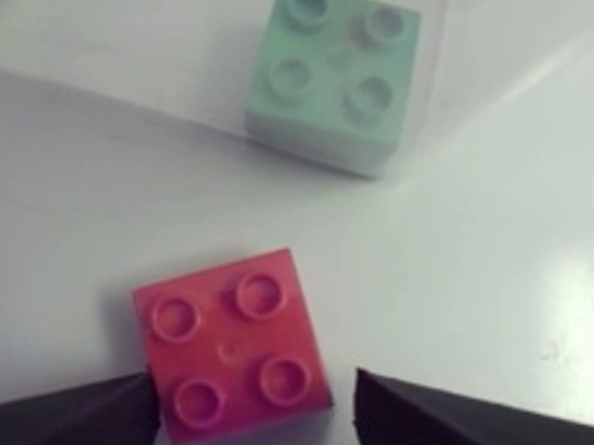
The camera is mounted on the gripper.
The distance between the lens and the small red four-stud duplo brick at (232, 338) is 11.7 cm.
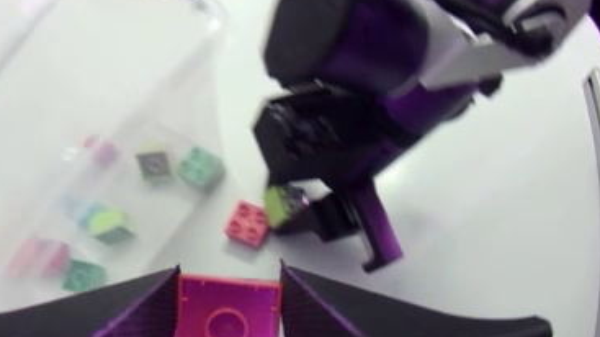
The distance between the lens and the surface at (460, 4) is 14.6 cm.
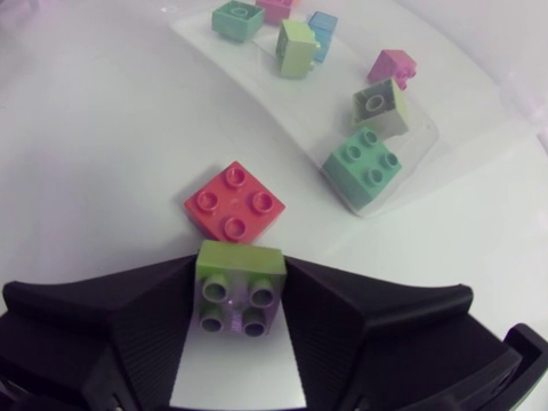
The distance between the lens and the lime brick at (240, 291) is 11.2 cm.
